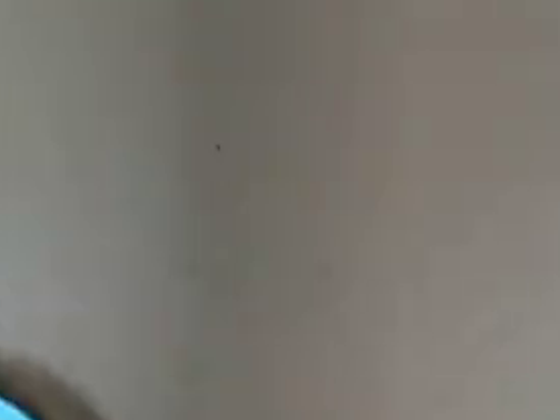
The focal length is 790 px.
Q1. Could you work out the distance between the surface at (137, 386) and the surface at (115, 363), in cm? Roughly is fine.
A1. Around 2 centimetres.

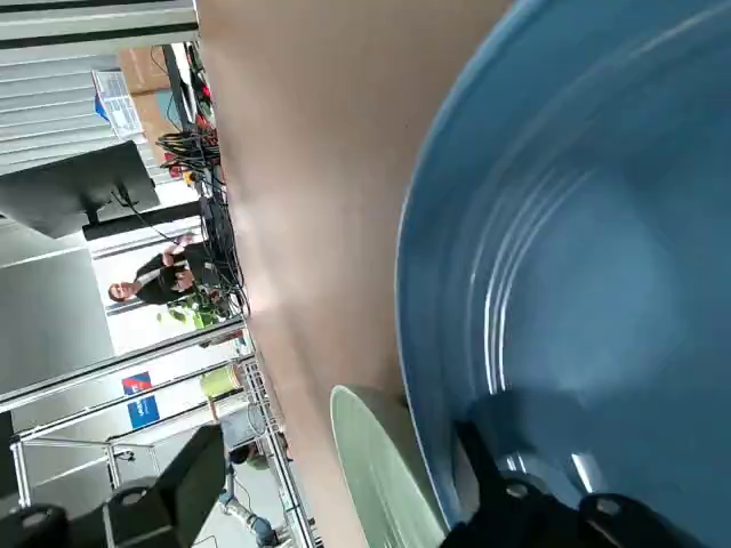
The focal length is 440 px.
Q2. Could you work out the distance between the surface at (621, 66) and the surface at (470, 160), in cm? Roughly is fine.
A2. Around 3 centimetres.

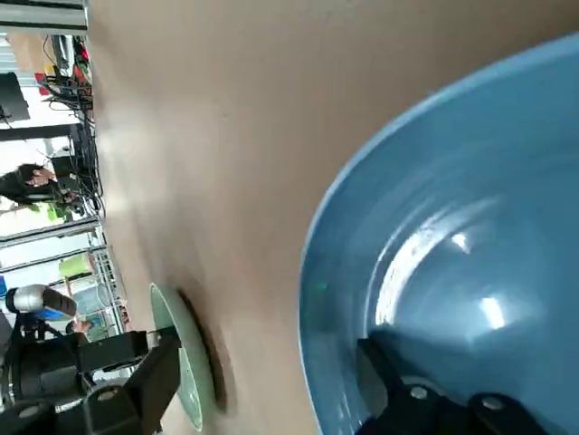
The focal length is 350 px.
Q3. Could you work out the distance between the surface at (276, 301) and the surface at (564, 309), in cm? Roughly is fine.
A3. Around 16 centimetres.

